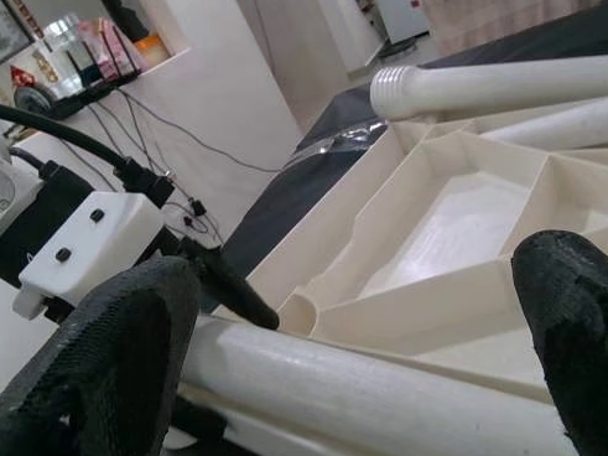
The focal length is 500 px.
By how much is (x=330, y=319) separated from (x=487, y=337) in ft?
0.25

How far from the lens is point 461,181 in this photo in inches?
14.06

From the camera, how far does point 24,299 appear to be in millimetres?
212

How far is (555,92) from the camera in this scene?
32.1cm

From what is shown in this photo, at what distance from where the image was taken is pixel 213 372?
23.1 cm

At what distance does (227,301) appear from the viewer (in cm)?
26.4

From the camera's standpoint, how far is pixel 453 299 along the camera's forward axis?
23.1 centimetres

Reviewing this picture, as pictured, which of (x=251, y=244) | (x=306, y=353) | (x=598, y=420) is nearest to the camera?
(x=598, y=420)

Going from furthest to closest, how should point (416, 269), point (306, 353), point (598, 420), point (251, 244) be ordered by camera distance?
point (251, 244), point (416, 269), point (306, 353), point (598, 420)

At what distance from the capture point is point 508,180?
0.33 metres

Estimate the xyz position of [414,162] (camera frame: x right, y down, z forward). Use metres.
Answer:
(0.079, -0.047, 0.359)

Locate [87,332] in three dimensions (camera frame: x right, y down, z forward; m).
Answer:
(-0.030, 0.014, 0.071)

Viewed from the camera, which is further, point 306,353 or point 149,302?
point 306,353

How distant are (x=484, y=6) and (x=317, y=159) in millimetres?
885

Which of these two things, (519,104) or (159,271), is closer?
(159,271)

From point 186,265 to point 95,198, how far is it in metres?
0.15

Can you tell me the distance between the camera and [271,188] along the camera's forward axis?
0.54m

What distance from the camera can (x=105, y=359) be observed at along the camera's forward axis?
6.9 cm

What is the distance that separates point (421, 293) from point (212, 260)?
104mm

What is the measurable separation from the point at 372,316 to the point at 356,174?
17.0 cm

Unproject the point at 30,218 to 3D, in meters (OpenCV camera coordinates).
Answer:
(-0.132, -0.005, 0.244)

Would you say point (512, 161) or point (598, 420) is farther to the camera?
point (512, 161)

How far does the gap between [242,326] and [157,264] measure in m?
0.16
